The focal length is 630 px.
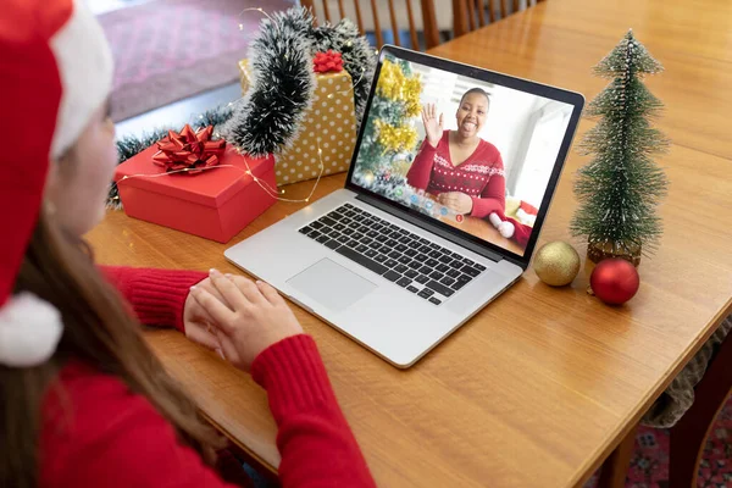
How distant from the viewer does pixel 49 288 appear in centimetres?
50

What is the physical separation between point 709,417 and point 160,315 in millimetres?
951

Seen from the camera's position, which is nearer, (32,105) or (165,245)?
(32,105)

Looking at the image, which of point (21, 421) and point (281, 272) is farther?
point (281, 272)

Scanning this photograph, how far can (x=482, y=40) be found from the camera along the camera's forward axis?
5.00 feet

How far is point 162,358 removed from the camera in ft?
2.47

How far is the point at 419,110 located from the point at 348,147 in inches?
7.3

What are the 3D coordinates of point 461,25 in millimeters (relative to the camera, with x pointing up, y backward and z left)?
(598, -1716, -261)

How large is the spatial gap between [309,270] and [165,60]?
290 centimetres

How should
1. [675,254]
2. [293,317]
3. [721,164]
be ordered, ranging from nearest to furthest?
1. [293,317]
2. [675,254]
3. [721,164]

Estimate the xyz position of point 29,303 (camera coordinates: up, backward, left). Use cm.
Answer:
(-4, -47, 25)

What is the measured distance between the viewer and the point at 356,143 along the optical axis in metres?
0.99

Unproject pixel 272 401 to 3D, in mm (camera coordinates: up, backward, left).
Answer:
(-164, -654, 97)

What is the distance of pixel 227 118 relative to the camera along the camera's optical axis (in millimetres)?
1104

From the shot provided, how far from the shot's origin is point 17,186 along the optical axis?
0.43 metres

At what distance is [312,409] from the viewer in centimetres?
63

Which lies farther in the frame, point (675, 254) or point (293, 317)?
point (675, 254)

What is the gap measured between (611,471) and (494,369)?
51 cm

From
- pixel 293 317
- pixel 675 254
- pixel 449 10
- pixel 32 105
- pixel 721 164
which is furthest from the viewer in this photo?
pixel 449 10

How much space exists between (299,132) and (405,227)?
234 millimetres

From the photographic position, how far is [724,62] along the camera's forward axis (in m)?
1.39

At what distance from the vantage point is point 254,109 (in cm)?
97

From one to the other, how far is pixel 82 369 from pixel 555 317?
0.53 meters
